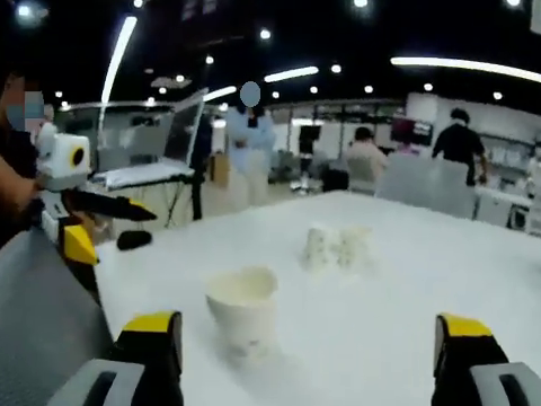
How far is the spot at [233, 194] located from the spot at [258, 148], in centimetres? about 47.0 cm
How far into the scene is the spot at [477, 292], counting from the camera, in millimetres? about 305 mm
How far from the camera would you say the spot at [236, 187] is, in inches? about 84.3 in
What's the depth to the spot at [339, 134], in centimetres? about 532.2 cm
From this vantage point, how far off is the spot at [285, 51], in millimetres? about 3763 mm
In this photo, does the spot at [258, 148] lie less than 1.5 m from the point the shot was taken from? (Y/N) N
